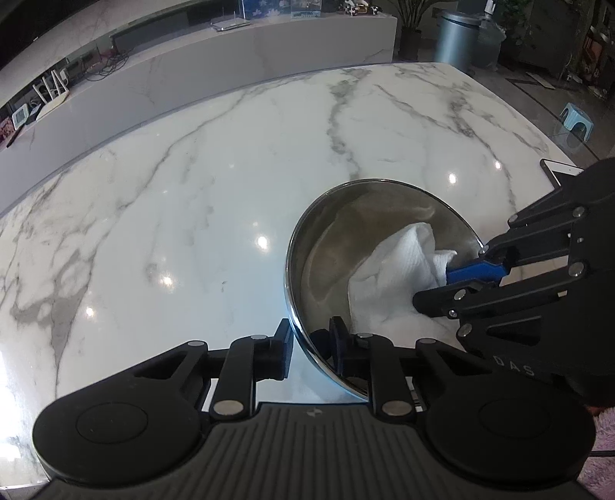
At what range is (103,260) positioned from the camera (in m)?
0.240

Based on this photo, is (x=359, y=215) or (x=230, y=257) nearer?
(x=359, y=215)

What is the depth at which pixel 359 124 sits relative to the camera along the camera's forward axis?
1.117ft

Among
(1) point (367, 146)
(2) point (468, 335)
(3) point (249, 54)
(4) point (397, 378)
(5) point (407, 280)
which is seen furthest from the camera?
(3) point (249, 54)

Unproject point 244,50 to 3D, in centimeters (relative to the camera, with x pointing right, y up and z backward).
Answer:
(-31.9, 95.2, -105.4)

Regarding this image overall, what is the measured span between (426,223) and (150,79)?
1.364 m

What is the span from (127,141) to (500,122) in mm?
606

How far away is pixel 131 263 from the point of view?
238 mm

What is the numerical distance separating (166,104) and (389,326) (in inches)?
55.77

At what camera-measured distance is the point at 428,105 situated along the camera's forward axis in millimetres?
376

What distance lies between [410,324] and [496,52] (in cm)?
233.0

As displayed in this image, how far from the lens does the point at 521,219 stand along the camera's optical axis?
0.130 metres

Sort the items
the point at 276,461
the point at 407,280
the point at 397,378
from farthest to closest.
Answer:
the point at 407,280
the point at 397,378
the point at 276,461

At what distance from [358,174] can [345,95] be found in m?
0.181

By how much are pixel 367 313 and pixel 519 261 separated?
98 millimetres

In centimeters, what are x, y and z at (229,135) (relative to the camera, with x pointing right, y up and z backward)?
(-10.6, 15.3, -33.3)

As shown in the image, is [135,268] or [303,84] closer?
[135,268]

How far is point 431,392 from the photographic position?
7.3 cm

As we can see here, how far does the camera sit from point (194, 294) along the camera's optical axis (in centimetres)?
22.2

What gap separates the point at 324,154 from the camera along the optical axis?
1.011ft

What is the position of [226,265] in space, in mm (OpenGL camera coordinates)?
(-73, -8, -237)

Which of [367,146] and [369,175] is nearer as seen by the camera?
[369,175]

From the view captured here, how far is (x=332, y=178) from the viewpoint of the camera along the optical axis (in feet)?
0.944
